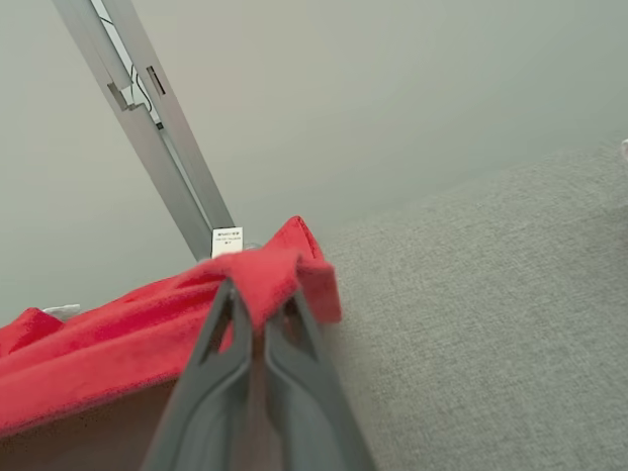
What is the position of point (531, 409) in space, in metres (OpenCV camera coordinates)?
(0.081, 0.066, 0.199)

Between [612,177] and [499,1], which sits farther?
[499,1]

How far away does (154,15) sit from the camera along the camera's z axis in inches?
21.81

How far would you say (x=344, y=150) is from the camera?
25.36 inches

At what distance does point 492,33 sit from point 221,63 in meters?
0.31

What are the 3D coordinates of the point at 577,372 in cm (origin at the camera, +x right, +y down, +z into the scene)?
(10.2, 5.3, 20.7)

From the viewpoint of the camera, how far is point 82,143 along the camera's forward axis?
0.61 metres

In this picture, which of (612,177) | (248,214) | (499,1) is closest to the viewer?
(612,177)

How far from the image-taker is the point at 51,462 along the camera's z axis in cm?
25.4

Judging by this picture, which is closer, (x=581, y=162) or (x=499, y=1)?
(x=581, y=162)

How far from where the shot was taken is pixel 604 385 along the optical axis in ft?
0.66

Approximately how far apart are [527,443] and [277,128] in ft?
1.64

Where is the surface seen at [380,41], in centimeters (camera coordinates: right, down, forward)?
(7.5, -21.9, 59.0)

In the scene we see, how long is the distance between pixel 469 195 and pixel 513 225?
6.5 centimetres

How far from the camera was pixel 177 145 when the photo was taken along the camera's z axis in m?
0.62

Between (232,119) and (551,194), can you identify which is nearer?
(551,194)

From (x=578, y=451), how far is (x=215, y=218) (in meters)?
0.55

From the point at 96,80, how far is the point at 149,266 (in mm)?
265

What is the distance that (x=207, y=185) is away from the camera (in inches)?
25.75

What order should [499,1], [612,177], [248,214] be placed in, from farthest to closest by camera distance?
[248,214], [499,1], [612,177]

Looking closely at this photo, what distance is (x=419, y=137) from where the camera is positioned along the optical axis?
64.2 centimetres

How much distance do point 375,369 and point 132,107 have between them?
492mm

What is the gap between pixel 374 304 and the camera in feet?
0.92
